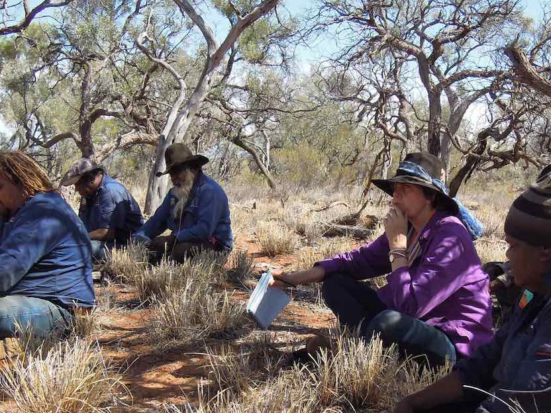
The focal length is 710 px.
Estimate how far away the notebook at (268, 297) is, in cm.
432.0
